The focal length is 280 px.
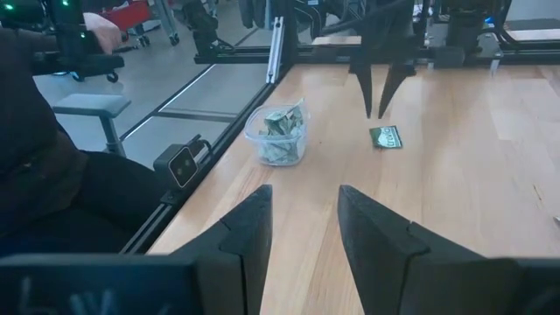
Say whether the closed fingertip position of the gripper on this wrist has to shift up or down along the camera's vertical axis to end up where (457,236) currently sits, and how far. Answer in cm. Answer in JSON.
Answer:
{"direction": "down", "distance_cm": 6.1}

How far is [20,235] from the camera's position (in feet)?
1.961

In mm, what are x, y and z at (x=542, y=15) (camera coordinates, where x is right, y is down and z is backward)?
(2584, -1379, -2758)

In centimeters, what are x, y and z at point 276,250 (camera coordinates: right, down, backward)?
(-0.1, 9.9, -29.7)

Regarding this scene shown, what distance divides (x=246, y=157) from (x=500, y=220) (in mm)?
318

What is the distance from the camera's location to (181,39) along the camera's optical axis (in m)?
4.039

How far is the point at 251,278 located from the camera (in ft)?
0.226

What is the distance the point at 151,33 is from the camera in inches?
173.61

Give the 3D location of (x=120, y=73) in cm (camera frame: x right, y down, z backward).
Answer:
(-190.3, -100.5, -339.5)

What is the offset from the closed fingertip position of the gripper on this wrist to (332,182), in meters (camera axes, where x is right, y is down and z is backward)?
(0.060, 0.015, -0.254)

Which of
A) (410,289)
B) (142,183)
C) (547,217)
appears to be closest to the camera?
(410,289)

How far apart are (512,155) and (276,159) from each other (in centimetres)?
30.0

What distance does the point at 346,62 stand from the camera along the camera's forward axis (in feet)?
2.138

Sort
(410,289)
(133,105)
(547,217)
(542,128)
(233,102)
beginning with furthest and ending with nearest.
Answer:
1. (133,105)
2. (233,102)
3. (542,128)
4. (547,217)
5. (410,289)

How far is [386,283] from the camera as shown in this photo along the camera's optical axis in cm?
7.0

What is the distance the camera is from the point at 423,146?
0.389 m

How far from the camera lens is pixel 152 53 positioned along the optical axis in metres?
3.838

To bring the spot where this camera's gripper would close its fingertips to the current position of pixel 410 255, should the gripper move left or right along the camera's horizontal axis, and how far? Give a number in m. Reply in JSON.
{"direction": "right", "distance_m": 0.017}

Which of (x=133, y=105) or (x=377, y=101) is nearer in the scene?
(x=377, y=101)

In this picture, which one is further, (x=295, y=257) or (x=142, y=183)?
(x=142, y=183)

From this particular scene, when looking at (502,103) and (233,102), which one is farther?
(233,102)

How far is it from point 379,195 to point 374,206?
0.267 m

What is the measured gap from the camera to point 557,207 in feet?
0.940

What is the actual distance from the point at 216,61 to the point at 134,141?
5.176 ft

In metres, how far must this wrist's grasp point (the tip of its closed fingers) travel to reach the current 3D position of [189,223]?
0.272

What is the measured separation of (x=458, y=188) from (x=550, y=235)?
8.6cm

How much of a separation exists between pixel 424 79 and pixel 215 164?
42.5cm
